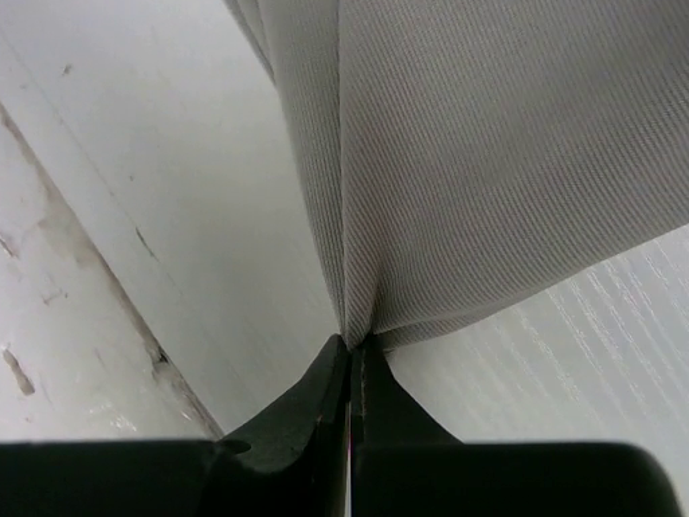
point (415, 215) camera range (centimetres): 14
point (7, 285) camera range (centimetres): 19
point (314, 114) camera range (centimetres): 14
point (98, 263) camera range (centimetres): 17
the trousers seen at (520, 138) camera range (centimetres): 13
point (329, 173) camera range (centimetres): 14
